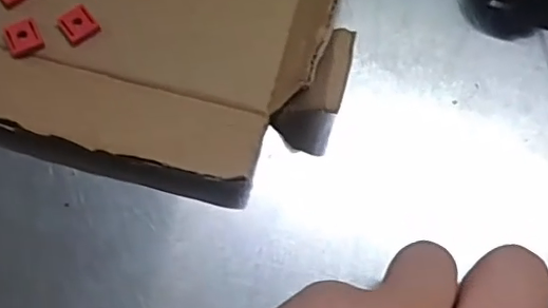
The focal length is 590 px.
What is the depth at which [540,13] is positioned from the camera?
10.26 inches

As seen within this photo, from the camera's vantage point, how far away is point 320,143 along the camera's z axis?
23.5cm

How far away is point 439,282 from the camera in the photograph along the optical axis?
170 mm

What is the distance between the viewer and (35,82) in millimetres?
227

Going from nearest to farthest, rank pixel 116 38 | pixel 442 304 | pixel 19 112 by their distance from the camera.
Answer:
pixel 442 304 → pixel 19 112 → pixel 116 38

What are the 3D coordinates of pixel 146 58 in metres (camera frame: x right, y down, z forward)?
(-0.052, -0.039, 0.240)

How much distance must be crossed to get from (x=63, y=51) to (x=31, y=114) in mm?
34

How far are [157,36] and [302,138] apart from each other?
7.4cm

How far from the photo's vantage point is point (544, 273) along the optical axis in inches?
6.85

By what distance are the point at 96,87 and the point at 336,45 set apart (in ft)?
0.31

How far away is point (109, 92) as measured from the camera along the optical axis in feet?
0.75

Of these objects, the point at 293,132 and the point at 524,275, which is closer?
the point at 524,275

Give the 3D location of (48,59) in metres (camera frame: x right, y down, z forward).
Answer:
(-0.091, -0.038, 0.235)

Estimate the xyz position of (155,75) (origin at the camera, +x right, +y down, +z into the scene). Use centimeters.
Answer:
(-4.8, -3.2, 23.7)

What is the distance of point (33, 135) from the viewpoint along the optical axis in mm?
214

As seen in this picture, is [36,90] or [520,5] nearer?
[36,90]

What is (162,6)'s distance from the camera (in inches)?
9.74

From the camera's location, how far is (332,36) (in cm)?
21.2

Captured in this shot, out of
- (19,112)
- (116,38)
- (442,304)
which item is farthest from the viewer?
(116,38)

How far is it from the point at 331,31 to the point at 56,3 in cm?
11.6

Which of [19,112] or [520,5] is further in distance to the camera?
[520,5]

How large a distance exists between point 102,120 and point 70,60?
0.03 meters

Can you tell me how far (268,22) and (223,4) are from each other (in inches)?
0.84
